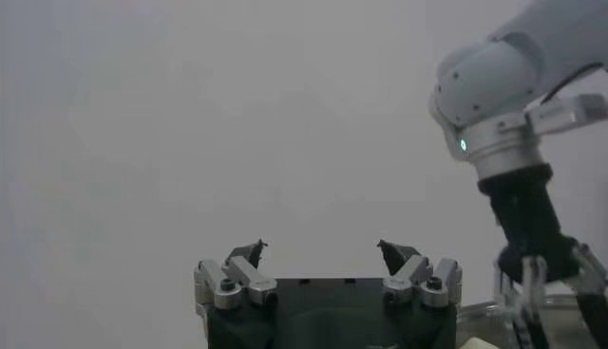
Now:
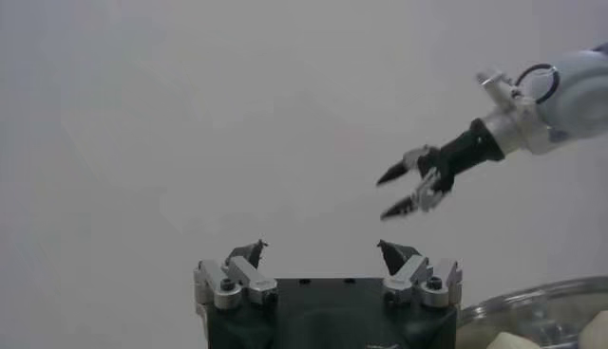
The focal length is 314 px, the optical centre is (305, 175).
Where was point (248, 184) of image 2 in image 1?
[246, 173]
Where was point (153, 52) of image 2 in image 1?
[165, 34]
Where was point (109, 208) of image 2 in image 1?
[108, 182]
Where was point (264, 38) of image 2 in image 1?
[276, 32]
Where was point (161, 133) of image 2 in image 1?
[166, 114]
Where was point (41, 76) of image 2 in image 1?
[52, 45]
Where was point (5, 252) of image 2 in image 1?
[1, 215]
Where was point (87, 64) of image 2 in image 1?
[99, 38]
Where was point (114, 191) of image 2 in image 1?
[114, 166]
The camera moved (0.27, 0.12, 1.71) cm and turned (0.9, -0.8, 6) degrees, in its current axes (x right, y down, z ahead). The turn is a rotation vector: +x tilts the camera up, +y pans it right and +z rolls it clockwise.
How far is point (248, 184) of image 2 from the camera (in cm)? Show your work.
Match in image 1: (246, 173)
Lens distortion: small
With the camera's turn undone = (246, 173) rotated by (-0.9, 0.8, -6) degrees = (251, 184)
Parallax in x = 251 - 248 = 3 px, too small to triangulate
Estimated depth ≈ 67.6 cm
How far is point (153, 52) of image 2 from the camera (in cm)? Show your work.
Match in image 1: (165, 34)
Lens distortion: small
With the camera's turn undone = (165, 34) rotated by (-0.9, 0.8, -6) degrees = (158, 56)
Parallax in x = 158 - 153 = 5 px, too small to triangulate
Estimated depth ≈ 67.8 cm
